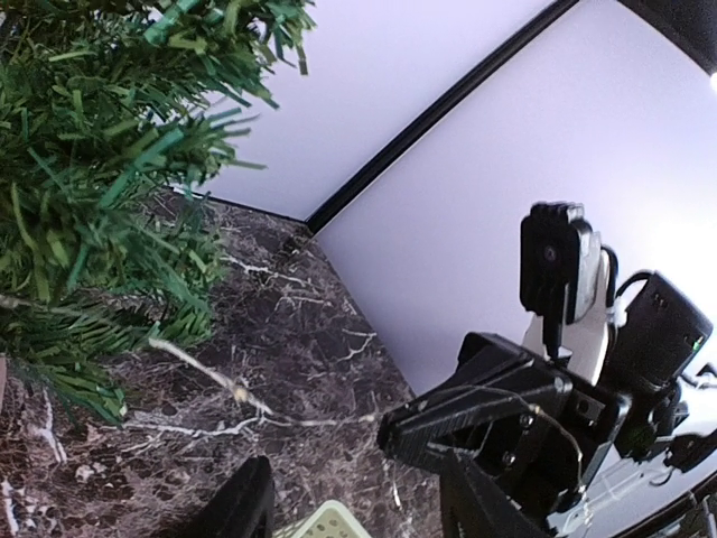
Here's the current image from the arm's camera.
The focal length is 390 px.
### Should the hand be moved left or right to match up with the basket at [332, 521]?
Pretty sure it's left.

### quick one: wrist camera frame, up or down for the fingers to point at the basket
Down from the camera's view.

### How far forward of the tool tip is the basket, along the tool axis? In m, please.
Approximately 0.106 m.

